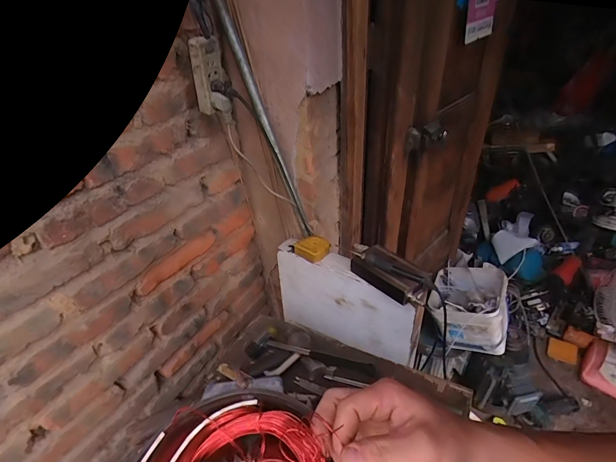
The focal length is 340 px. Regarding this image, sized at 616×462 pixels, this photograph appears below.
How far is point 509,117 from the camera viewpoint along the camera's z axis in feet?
7.799

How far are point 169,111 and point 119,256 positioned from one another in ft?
0.992

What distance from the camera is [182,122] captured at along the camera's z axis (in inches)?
27.86

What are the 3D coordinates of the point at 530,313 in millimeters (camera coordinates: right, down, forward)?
(1045, 386, 1590)

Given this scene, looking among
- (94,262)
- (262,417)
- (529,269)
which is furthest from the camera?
(529,269)

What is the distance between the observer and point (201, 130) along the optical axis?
756 mm

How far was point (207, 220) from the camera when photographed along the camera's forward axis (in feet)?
2.742

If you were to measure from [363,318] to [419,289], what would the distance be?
0.166 metres

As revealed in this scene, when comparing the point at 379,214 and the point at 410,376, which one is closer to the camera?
the point at 410,376

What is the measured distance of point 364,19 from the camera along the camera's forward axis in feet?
2.789

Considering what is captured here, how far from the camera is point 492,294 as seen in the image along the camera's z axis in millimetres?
1203

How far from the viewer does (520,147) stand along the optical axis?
2.200 meters

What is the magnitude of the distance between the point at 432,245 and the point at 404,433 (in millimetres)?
1201

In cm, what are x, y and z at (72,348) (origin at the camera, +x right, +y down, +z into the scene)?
(-43.3, 21.7, 62.3)

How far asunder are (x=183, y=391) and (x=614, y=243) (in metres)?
2.021

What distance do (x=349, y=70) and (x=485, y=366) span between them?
3.533 ft

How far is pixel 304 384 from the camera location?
0.659 meters

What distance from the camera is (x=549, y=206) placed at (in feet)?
5.674

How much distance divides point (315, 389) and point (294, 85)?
2.061 ft

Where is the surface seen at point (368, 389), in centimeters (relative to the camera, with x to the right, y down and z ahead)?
(5.1, 13.5, 28.8)

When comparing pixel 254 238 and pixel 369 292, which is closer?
pixel 369 292

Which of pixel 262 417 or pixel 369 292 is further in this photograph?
pixel 369 292

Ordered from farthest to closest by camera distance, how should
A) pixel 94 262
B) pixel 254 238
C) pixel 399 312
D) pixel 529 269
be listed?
pixel 529 269 > pixel 254 238 > pixel 399 312 > pixel 94 262
